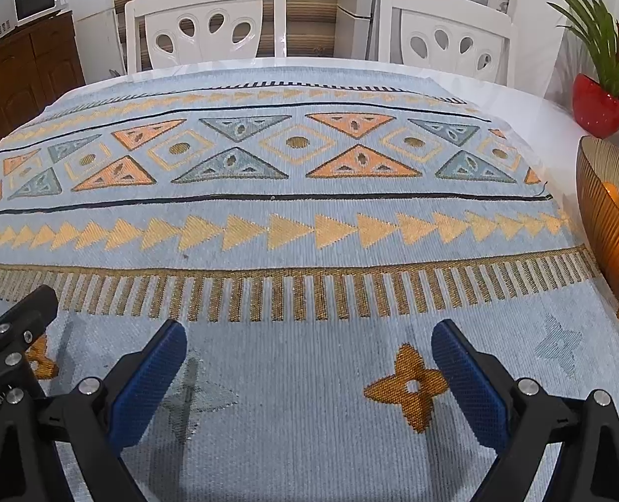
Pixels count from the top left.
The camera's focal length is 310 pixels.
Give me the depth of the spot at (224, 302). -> The estimated depth of the spot at (224, 302) from the camera is 149 mm.
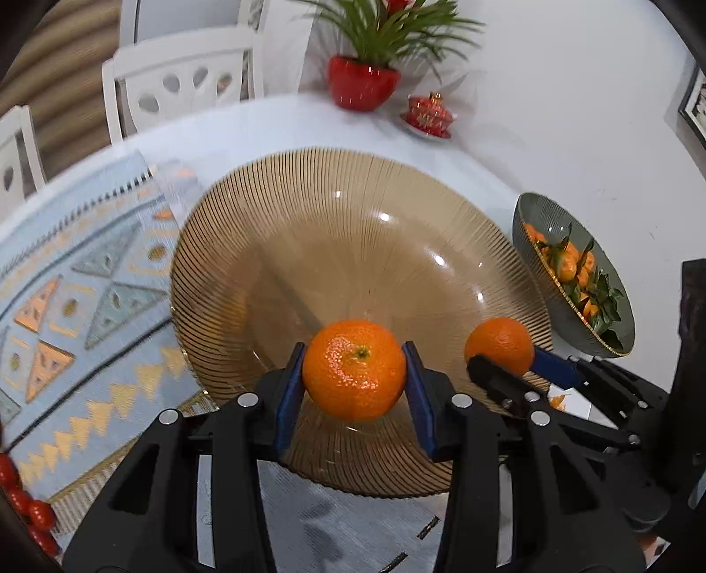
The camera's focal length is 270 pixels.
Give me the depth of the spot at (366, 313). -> The estimated depth of the spot at (366, 313) from the camera is 213 mm.
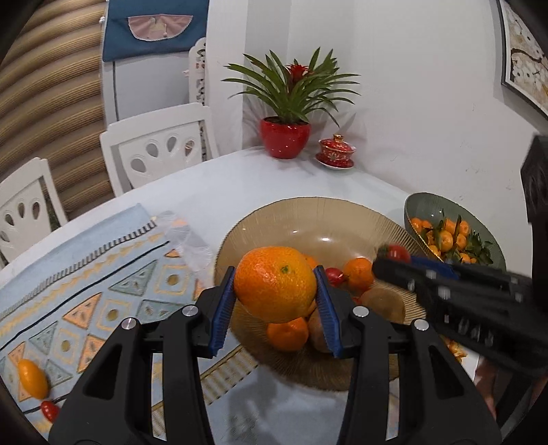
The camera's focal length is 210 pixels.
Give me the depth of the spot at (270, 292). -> The estimated depth of the spot at (270, 292) from the camera is 93 mm.
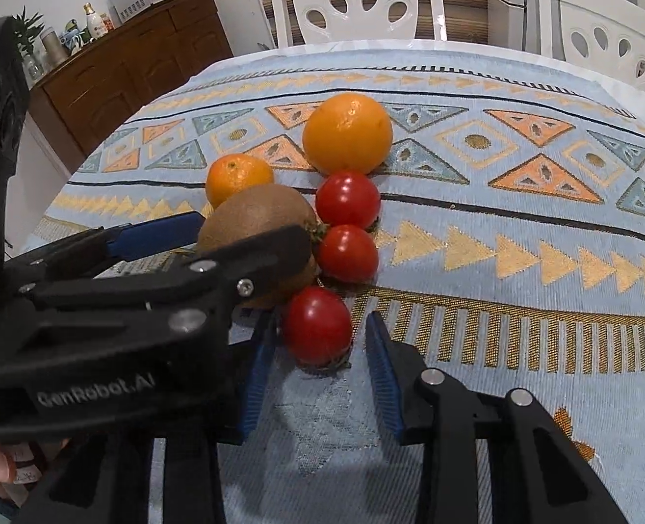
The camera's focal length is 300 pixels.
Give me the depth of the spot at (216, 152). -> The estimated depth of the spot at (216, 152) from the camera is 240 mm.
